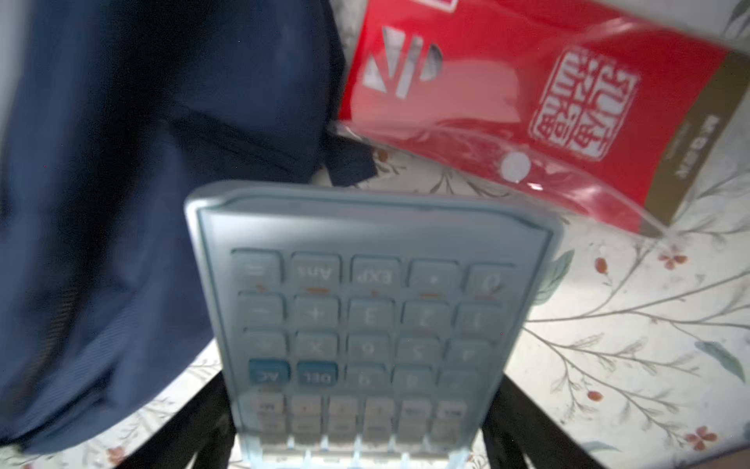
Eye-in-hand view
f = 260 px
Gripper direction (vertical, image) to get away from the red packet seen at [563, 98]: down.
Horizontal move in the image needed to bring the blue fabric seen at [168, 96] to the red packet seen at [563, 98]: right.
